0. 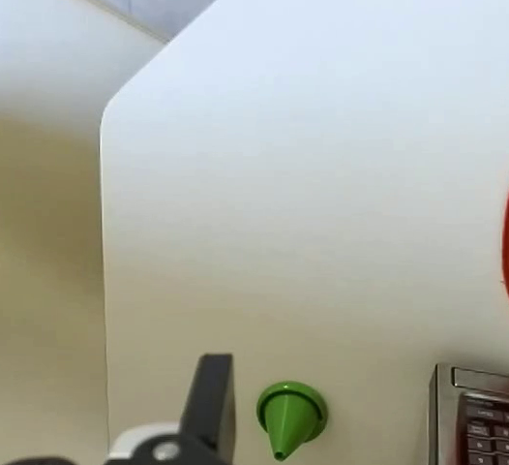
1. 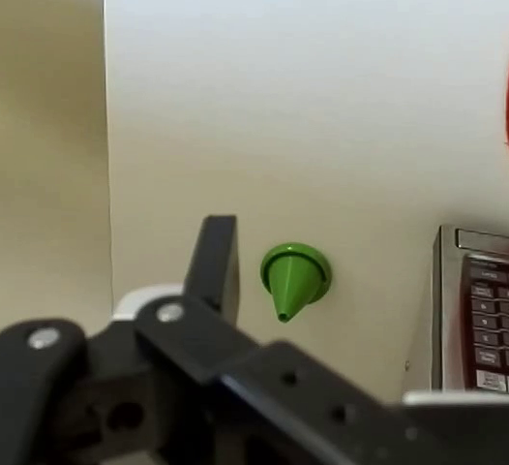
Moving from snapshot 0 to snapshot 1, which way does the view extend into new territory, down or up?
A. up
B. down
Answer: B
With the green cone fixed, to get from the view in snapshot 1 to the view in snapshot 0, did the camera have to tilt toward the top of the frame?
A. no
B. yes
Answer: B
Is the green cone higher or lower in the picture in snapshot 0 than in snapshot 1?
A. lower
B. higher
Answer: A
